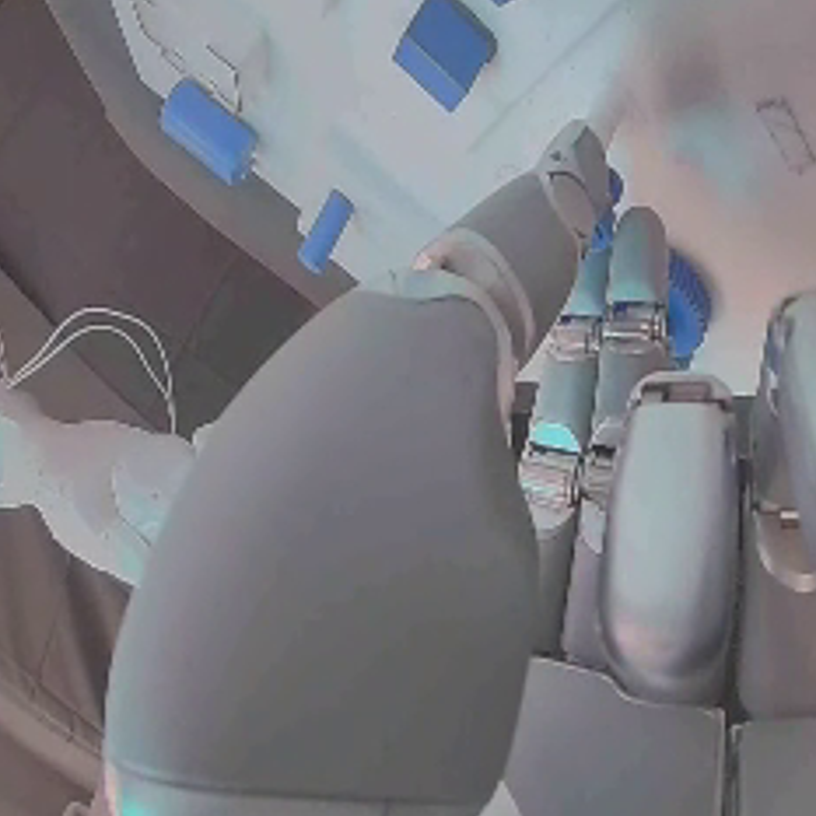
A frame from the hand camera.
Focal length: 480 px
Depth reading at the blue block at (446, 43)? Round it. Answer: 5 inches
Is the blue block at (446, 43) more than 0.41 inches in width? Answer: yes
